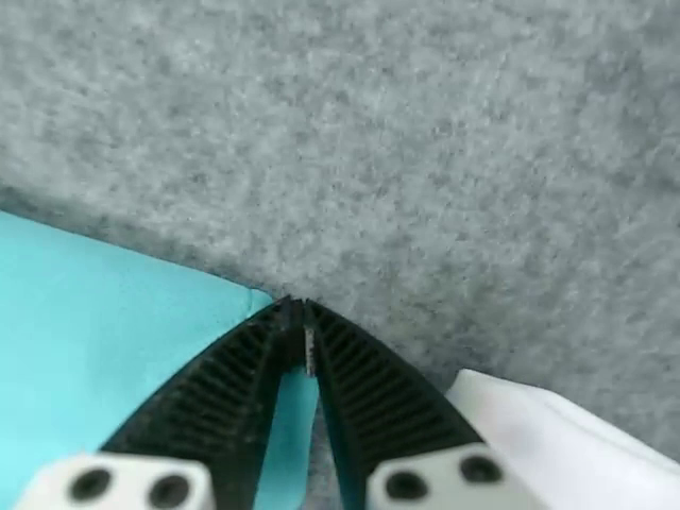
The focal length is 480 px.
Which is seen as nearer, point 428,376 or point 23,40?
point 23,40

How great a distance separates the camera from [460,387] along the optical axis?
129 millimetres

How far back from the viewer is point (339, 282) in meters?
0.126

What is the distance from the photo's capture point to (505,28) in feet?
0.365

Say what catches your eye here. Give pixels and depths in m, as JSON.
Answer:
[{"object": "folded white shirt", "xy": [542, 426], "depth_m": 0.122}]

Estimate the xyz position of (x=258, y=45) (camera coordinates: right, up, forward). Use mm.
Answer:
(-17, 46, 109)

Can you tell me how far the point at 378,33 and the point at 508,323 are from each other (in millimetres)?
82

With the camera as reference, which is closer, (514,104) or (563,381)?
(514,104)

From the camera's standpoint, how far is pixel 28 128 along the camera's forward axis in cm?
11.0

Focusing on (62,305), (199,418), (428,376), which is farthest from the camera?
(428,376)

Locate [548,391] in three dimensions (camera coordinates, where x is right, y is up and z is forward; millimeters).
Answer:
(59, -39, 133)

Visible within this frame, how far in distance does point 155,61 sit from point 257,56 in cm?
2.3

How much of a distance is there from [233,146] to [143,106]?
0.022 meters

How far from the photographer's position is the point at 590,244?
12.7cm

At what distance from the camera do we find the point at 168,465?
0.249 ft

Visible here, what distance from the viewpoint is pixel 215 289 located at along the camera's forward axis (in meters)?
0.120

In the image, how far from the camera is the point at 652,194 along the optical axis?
0.409ft

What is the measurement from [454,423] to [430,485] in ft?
0.055
